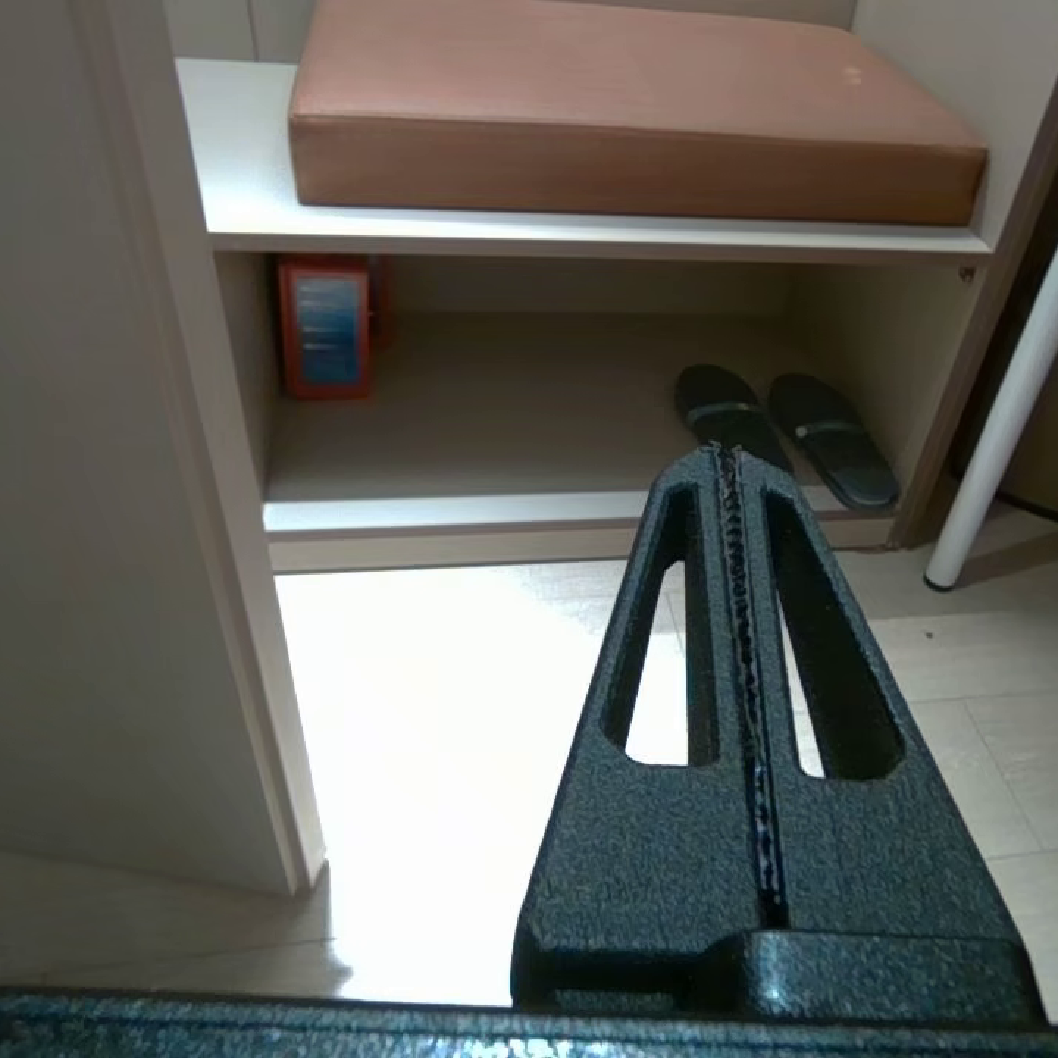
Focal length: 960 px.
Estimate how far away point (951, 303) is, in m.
1.07
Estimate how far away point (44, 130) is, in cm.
41.6
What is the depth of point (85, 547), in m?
0.57
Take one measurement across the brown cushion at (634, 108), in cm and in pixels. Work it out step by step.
Actual span ≈ 67.9 cm
Opposite edges: (293, 97), (958, 119)
Span in pixels = √((958 − 293)² + (119 − 97)²) = 665 px
